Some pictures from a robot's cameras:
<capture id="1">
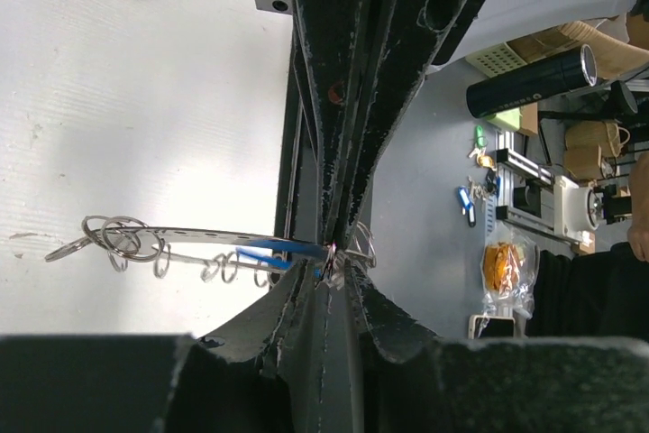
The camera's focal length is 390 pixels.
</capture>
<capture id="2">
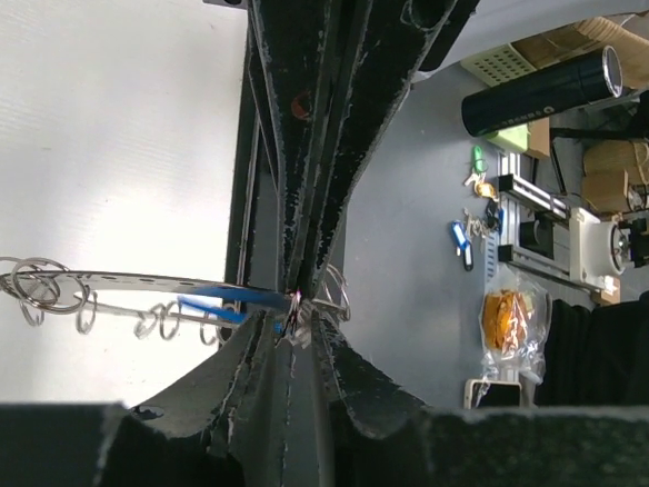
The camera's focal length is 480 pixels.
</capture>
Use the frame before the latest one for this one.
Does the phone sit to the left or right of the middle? Right
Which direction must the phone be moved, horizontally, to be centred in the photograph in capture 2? Left
